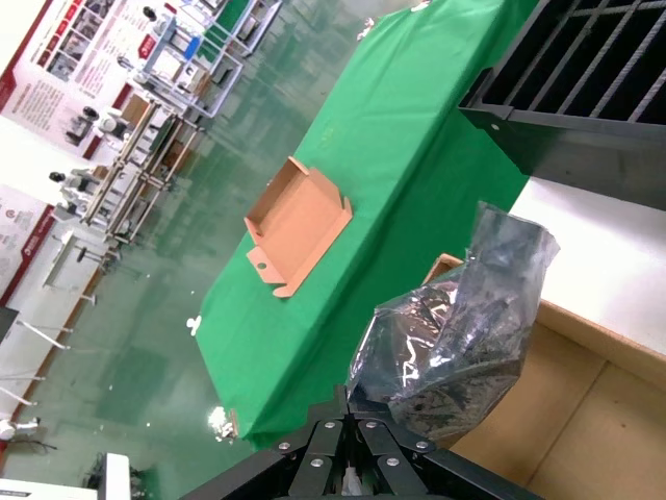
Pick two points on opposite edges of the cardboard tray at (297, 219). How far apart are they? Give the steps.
Real size ≈ 29.5 cm
Edges: (257, 271), (327, 179)
Apparent size = √((327 - 257)² + (271 - 179)²) = 116 px
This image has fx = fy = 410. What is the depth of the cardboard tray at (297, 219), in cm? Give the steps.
Distance from the camera = focal length × real size / apparent size = 410 × 29.5 / 116 = 104.3 cm
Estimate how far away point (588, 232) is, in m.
0.496
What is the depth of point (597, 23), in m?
0.458
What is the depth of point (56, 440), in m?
5.084
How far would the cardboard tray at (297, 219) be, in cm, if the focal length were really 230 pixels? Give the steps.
Distance from the camera = focal length × real size / apparent size = 230 × 29.5 / 116 = 58.5 cm
